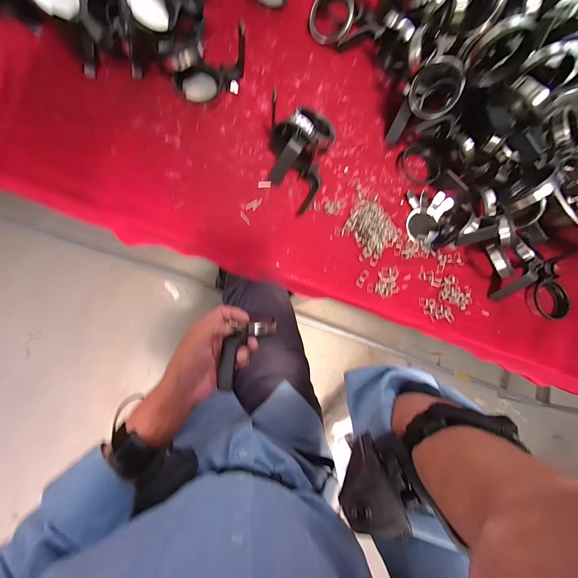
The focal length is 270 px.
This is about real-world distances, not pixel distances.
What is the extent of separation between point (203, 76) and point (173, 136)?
10.8 centimetres

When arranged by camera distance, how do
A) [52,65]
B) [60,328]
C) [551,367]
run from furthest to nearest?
[60,328] → [551,367] → [52,65]

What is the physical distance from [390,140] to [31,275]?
45.36 inches

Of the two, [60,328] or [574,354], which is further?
[60,328]

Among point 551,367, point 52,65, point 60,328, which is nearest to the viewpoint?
point 52,65

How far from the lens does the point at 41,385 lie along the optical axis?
2.910 feet

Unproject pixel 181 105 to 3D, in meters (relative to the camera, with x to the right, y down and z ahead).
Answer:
(-0.165, -0.280, 0.409)

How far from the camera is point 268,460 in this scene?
0.377m

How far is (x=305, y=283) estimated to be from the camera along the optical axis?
1.352 feet

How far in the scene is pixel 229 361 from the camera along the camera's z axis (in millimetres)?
344

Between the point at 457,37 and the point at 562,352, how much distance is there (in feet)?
1.840

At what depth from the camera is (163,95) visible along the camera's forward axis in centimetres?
40.5

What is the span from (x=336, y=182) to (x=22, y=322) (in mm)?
1093

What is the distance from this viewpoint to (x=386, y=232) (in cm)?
42.2

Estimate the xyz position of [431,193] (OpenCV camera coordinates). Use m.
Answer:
(0.248, -0.167, 0.465)

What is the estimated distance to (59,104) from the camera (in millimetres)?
365

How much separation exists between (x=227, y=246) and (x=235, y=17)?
0.393 m

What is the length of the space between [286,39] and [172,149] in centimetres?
28.8

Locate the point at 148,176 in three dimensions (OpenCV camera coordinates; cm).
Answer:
(-20.0, -16.1, 38.1)

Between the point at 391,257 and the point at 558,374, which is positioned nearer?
the point at 391,257

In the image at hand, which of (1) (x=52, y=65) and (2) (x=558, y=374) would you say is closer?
(1) (x=52, y=65)

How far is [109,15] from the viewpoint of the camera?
36.2 cm

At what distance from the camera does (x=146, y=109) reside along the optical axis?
399mm
